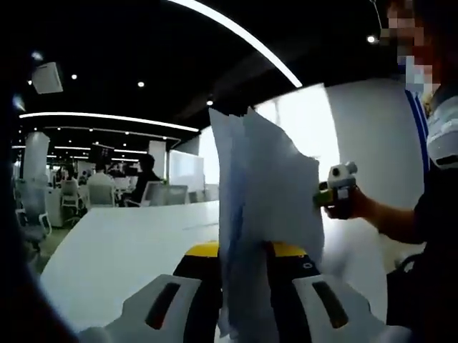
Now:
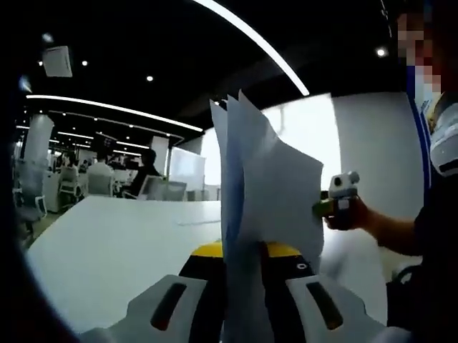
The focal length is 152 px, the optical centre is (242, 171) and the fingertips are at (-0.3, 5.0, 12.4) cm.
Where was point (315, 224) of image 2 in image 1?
[316, 216]
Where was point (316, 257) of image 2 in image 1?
[319, 251]
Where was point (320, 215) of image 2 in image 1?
[320, 206]
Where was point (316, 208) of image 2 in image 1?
[316, 198]
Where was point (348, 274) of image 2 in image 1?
[350, 266]
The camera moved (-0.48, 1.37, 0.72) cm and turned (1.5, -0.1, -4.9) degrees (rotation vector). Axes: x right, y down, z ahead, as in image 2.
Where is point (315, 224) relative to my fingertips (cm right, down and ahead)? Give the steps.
In image 1: (316, 216)
Lens distortion: too large to triangulate
Depth ≈ 26.9 cm
Right of the camera ≈ 14.9 cm
Down from the camera ≈ 10.6 cm
Offset = (right, down, depth) − fingertips = (14.9, 10.6, 26.9) − (-0.3, 5.0, 12.4) = (15.2, 5.6, 14.5) cm
Would the fingertips close on that exact spot? no
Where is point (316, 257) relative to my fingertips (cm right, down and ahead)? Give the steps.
In image 1: (319, 251)
Lens distortion: too large to triangulate
Depth ≈ 25.0 cm
Right of the camera ≈ 15.4 cm
Down from the camera ≈ 17.9 cm
Offset = (right, down, depth) − fingertips = (15.4, 17.9, 25.0) − (-0.3, 5.0, 12.4) = (15.7, 12.9, 12.6) cm
Would the fingertips close on that exact spot? no
